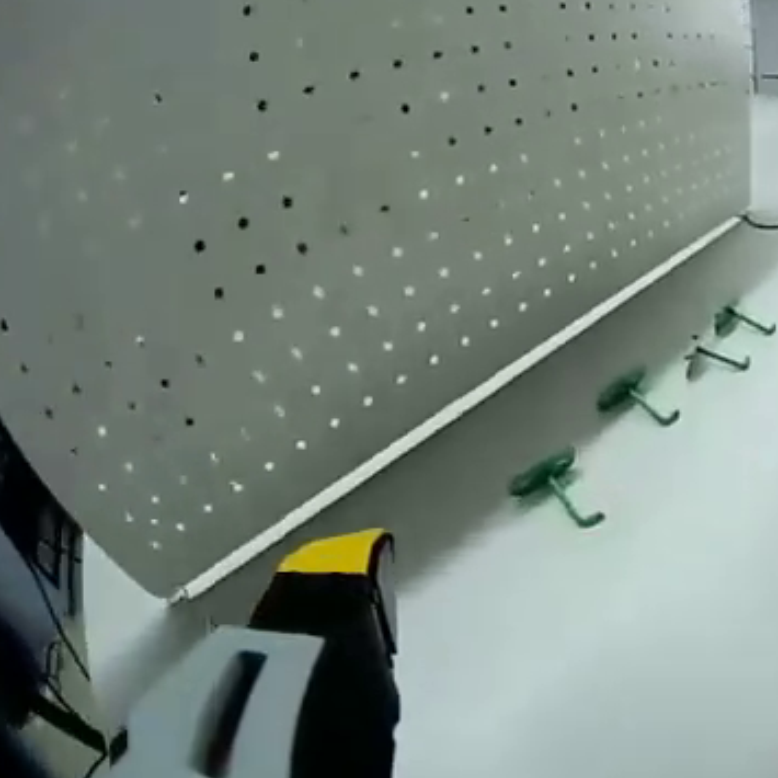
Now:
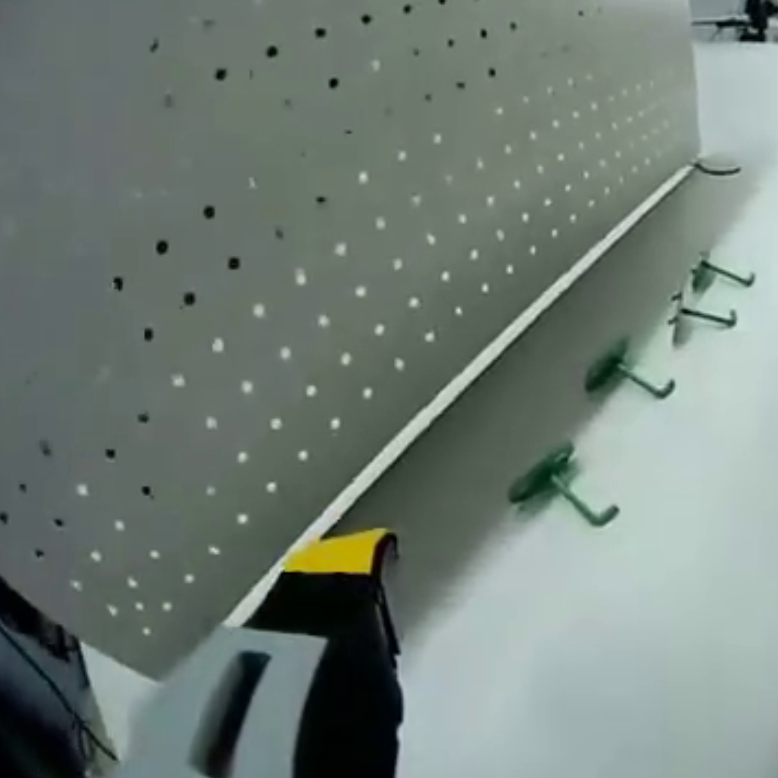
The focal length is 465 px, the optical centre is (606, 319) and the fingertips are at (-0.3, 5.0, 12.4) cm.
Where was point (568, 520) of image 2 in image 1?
[559, 520]
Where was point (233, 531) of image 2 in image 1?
[258, 474]
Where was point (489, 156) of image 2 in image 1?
[538, 188]
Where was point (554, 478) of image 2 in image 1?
[552, 480]
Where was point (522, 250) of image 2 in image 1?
[561, 278]
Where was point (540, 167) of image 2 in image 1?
[586, 204]
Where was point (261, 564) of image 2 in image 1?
[279, 508]
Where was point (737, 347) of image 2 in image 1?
[749, 388]
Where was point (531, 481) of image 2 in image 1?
[531, 479]
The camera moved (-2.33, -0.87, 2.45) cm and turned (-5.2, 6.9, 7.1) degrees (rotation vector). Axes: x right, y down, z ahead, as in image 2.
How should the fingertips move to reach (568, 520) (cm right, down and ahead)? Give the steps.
In image 1: (559, 520)
Lens distortion: small
With the camera's turn undone = (559, 520) rotated by (5.2, -6.9, -7.1) degrees = (527, 482)
Shift in x = 527 − 568 = -41 px
Pixels from centre = 527 − 606 = -79 px
Depth = (focal length × move right − pixels from centre × move ahead) / shift = (465 × (-2.33) − (-79) × 2.45) / (-41) = (-1083.45 − (-193.55)) / (-41) = -889.9 / (-41) = 21.7 cm
Right of the camera ≈ -1.9 cm
Down from the camera ≈ 10.0 cm
From the fingertips = (right, down, depth) − fingertips = (-1.9, 10.0, 21.7) − (-0.3, 5.0, 12.4) = (-1.6, 5.0, 9.3) cm
Would the fingertips close on that exact spot? no
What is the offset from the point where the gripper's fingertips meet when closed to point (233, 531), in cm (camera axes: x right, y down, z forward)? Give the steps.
In image 1: (258, 474)
Lens distortion: too large to triangulate
Depth ≈ 16.0 cm
Right of the camera ≈ -19.1 cm
Down from the camera ≈ 10.8 cm
From the fingertips = (right, down, depth) − fingertips = (-19.1, 10.8, 16.0) − (-0.3, 5.0, 12.4) = (-18.8, 5.8, 3.6) cm
Would the fingertips close on that exact spot? no
